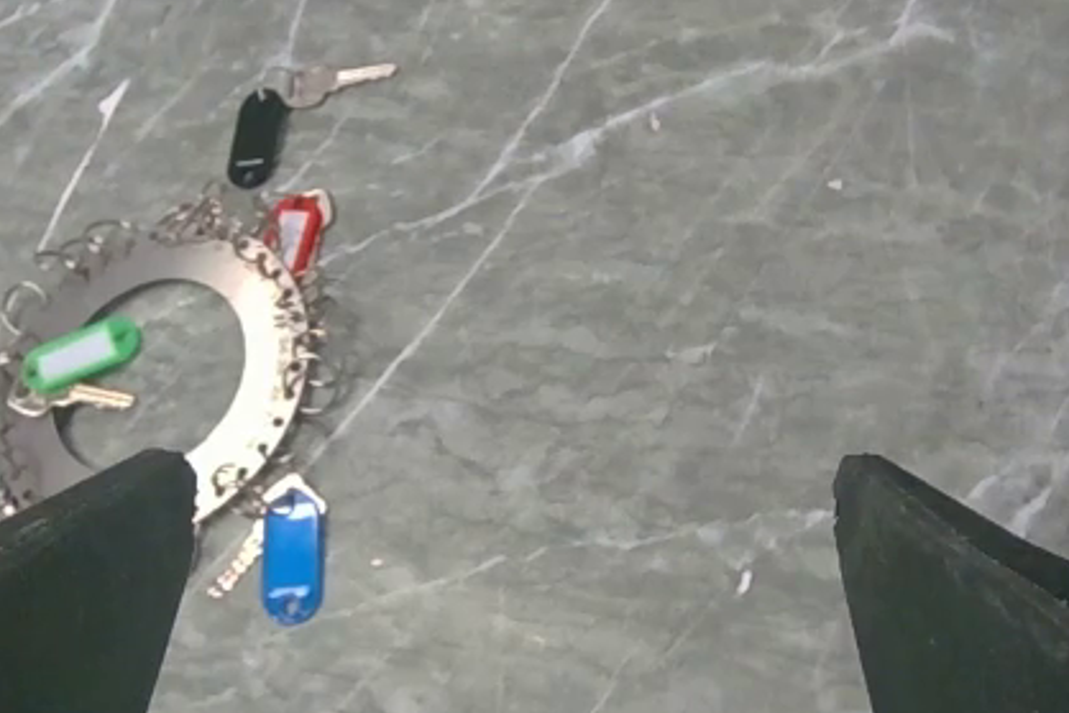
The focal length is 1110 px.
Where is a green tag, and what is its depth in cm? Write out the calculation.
Location: (88, 353)
Opposite edges: (27, 377), (140, 330)
Apparent size = √((140 - 27)² + (377 - 330)²) = 122 px
Physical size ≈ 4.9 cm
Depth = focal length × physical size / apparent size = 1110 × 4.9 / 122 = 44.6 cm
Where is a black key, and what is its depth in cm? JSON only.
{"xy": [262, 123], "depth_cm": 49.0}
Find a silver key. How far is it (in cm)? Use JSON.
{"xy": [315, 85], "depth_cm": 49.7}
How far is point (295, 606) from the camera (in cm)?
39.6
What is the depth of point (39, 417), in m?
0.455
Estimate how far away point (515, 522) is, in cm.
39.2
